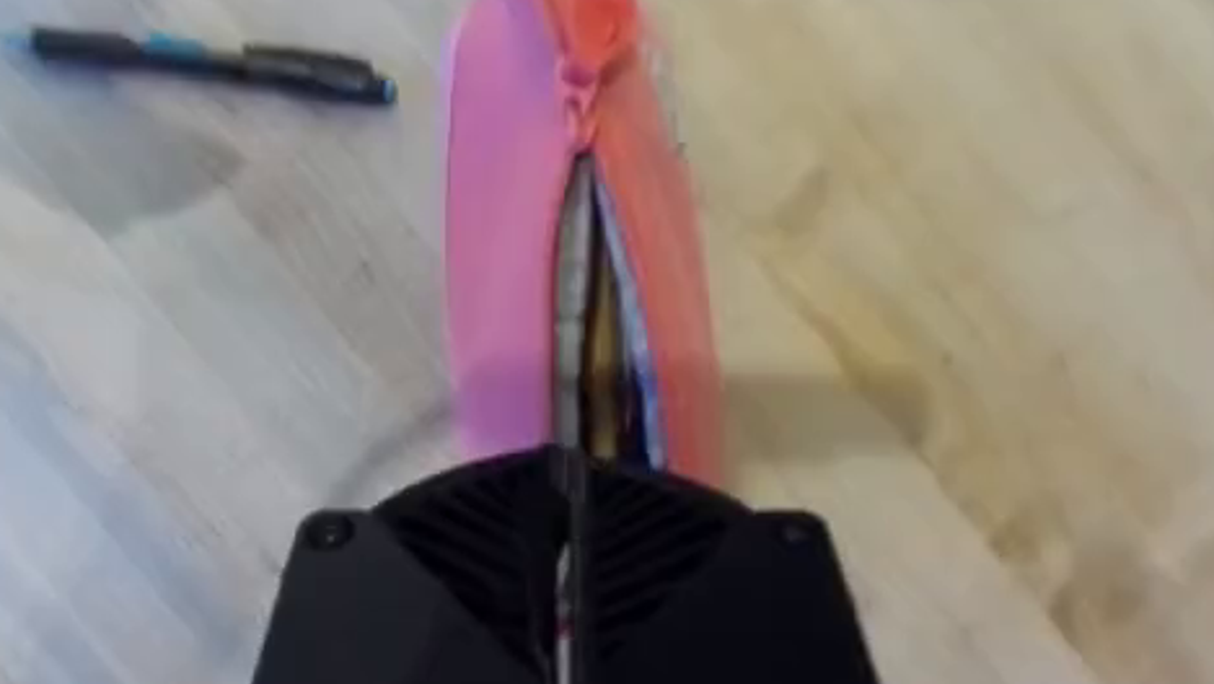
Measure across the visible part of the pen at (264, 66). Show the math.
Actual size ≈ 13.1 cm
Edges: (30, 34), (394, 85)
Apparent size = sqrt((394 - 30)^2 + (85 - 34)^2) = 368 px
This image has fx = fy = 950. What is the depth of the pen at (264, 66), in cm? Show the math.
Distance from the camera = focal length * actual size / apparent size = 950 * 13.1 / 368 = 33.8 cm
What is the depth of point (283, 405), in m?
0.352
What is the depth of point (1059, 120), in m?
0.358
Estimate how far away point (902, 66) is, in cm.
35.6
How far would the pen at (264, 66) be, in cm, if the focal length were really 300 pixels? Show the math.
Distance from the camera = focal length * actual size / apparent size = 300 * 13.1 / 368 = 10.7 cm
